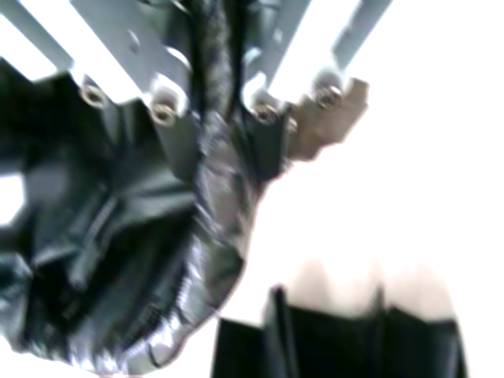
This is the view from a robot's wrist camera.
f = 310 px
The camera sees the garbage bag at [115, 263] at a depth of 17 cm.
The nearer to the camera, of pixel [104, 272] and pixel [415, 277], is pixel [104, 272].
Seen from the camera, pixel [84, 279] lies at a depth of 18 cm.
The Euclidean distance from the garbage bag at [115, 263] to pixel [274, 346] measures 21 cm.
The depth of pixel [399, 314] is 34 cm.
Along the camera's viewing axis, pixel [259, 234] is 49 cm out.
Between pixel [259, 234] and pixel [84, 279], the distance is 33 cm.
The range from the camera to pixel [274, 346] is 33 cm.
